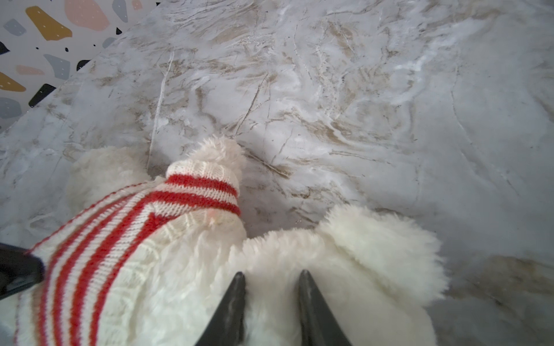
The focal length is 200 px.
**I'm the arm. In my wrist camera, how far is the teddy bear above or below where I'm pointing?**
Up: 4mm.

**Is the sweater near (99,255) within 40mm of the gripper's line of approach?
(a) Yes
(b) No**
(b)

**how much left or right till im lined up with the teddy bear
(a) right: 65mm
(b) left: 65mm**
(b)

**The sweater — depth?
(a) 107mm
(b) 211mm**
(a)

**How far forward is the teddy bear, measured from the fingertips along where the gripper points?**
8mm.

